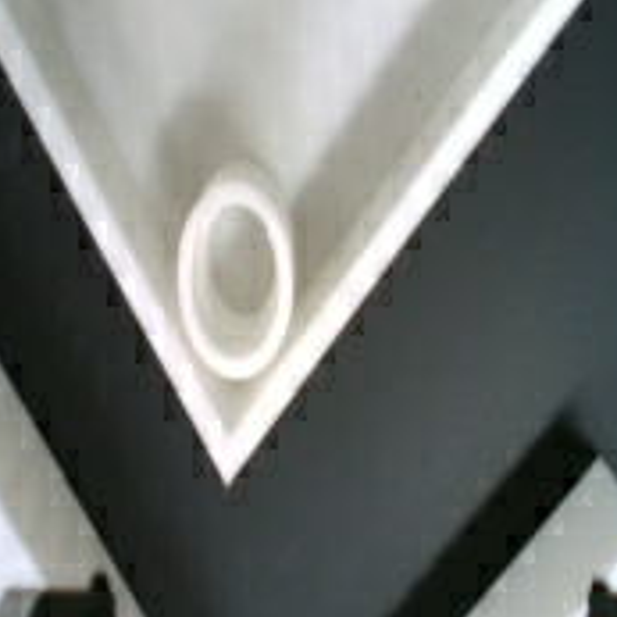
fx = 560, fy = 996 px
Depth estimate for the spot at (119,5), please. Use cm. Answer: 17.0
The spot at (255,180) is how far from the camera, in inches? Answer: 6.5
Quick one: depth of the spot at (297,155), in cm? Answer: 17.8
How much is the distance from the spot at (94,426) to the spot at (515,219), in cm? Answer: 14.5
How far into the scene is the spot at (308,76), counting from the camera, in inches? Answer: 6.9
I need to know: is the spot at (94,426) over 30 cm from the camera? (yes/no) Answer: No
